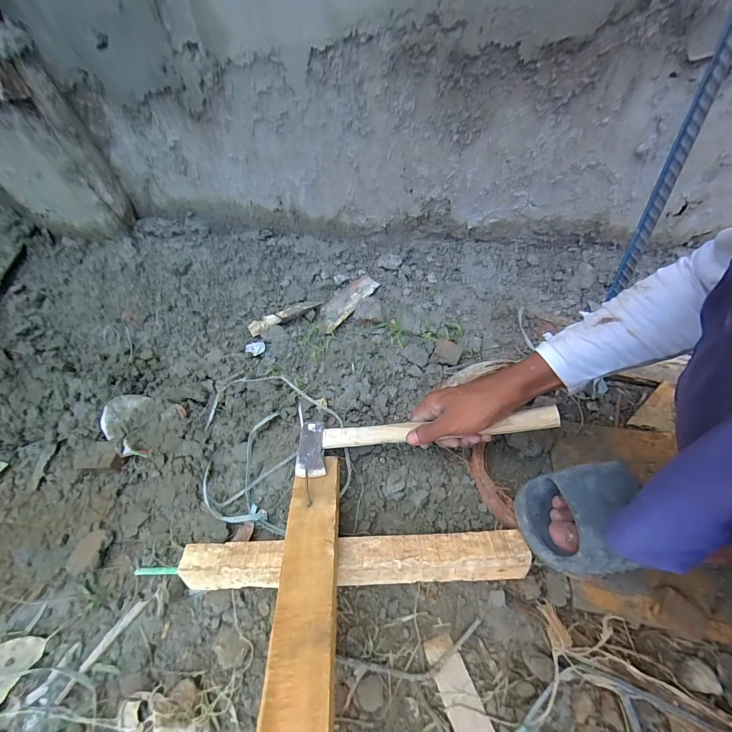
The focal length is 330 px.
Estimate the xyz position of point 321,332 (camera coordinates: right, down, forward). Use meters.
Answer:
(-0.092, -0.068, 0.686)

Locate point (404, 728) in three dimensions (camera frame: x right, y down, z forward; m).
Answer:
(0.037, 0.353, 0.326)

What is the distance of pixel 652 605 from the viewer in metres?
0.366

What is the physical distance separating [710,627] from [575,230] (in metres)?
0.678

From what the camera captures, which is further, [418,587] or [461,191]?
[461,191]

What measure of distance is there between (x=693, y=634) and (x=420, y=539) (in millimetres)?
284

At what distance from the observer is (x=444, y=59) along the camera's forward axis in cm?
53.1

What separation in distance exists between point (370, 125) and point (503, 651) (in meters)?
0.813

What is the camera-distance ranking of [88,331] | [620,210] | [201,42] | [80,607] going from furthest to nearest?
[88,331]
[620,210]
[201,42]
[80,607]

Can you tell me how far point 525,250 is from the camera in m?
0.758

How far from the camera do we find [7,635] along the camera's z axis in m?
0.402

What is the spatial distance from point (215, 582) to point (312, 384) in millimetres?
312

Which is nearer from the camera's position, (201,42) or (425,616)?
(425,616)

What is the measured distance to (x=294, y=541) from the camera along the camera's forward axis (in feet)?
1.210

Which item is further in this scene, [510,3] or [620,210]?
[620,210]

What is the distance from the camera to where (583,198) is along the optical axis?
66.4 cm

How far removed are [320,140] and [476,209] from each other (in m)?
0.348

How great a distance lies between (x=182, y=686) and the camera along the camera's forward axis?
1.131 feet

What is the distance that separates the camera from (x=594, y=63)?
509mm

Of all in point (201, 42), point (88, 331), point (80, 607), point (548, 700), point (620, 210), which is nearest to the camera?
point (548, 700)

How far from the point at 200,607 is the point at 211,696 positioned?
0.087 meters

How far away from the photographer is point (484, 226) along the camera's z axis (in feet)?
2.435

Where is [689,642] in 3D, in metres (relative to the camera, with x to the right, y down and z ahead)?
(0.337, 0.288, 0.348)
